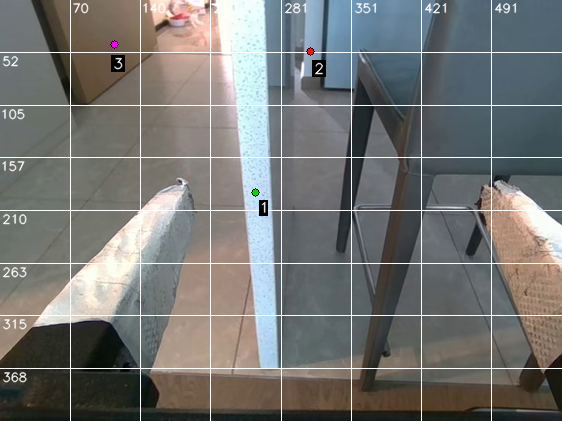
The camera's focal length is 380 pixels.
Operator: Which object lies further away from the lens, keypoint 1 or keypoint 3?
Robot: keypoint 3
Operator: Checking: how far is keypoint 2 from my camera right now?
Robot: roughly 2.14 meters
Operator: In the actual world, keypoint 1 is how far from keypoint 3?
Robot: roughly 2.12 meters
